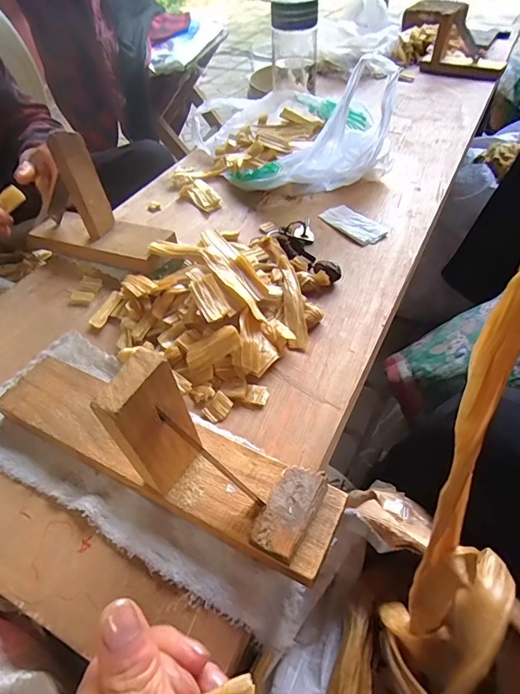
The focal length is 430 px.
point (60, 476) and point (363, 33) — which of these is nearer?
point (60, 476)

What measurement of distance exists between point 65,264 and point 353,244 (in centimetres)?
34.0

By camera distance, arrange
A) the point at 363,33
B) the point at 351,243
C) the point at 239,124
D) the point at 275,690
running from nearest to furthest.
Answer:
the point at 275,690
the point at 351,243
the point at 239,124
the point at 363,33

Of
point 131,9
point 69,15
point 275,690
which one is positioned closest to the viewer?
point 275,690

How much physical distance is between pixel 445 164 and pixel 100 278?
20.08 inches

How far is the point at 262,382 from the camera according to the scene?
14.65 inches

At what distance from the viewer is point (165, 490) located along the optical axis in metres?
0.284

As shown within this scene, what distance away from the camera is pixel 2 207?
1.698 ft

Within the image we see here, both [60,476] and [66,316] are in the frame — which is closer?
[60,476]

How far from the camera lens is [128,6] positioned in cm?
138.6

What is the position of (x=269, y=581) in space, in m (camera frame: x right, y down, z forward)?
(0.006, 0.145, 0.267)

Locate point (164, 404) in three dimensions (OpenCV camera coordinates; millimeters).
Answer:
(-54, 32, 244)

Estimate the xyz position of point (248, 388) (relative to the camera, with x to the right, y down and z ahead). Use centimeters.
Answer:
(-0.9, 3.5, 36.4)

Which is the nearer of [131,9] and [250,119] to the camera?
[250,119]

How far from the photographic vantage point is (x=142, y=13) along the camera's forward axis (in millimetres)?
1408

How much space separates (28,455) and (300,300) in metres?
0.266

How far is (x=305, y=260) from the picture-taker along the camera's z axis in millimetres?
475

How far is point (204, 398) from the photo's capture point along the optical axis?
1.174 feet

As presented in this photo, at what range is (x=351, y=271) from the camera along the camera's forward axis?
47.1 centimetres

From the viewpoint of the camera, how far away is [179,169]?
0.661 meters

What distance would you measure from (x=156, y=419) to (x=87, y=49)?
4.835ft

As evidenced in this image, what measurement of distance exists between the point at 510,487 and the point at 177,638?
0.288 meters

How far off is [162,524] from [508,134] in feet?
3.777
